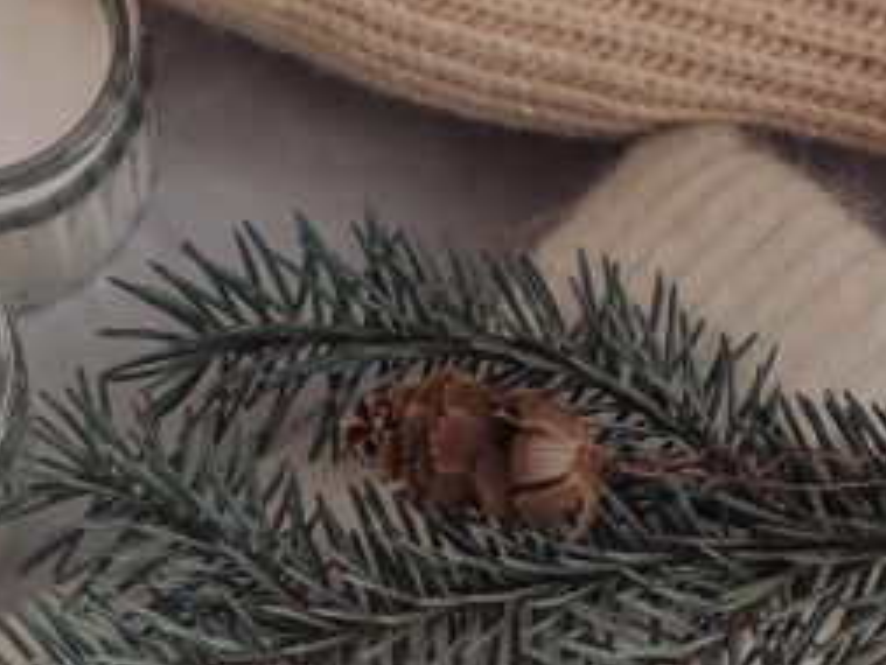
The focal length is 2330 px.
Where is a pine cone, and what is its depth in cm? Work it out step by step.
Position in the image: (481, 449)
Endpoints: (348, 418), (604, 481)
Size in the image = sqrt((604 - 348)^2 + (481 - 418)^2) = 264 px
True size ≈ 4.7 cm
Depth = focal length * true size / size in the image = 2330 * 4.7 / 264 = 41.5 cm
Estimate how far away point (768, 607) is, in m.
0.45
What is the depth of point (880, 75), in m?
0.54
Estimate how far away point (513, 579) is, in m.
0.45
